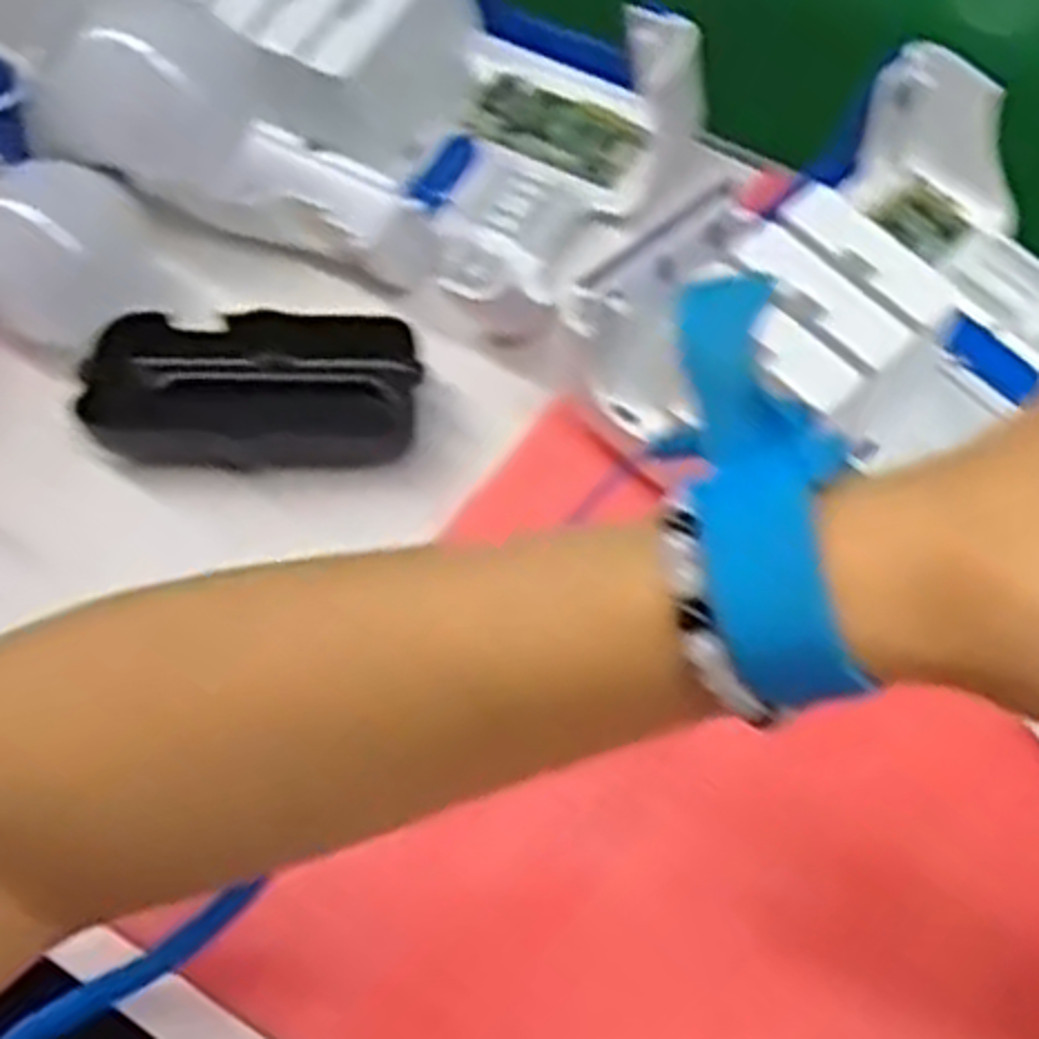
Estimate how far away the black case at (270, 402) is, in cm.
48.6
